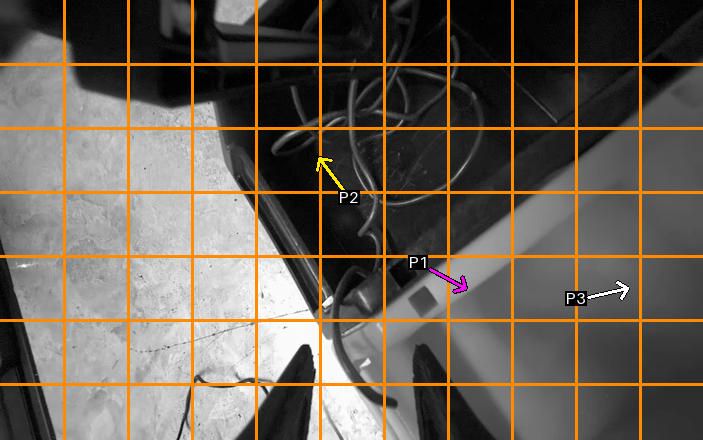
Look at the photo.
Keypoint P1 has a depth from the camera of 72 millimeters.
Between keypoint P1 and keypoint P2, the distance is 129 millimeters.
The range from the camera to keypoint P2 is 172 millimeters.
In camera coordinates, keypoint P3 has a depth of 124 millimeters.
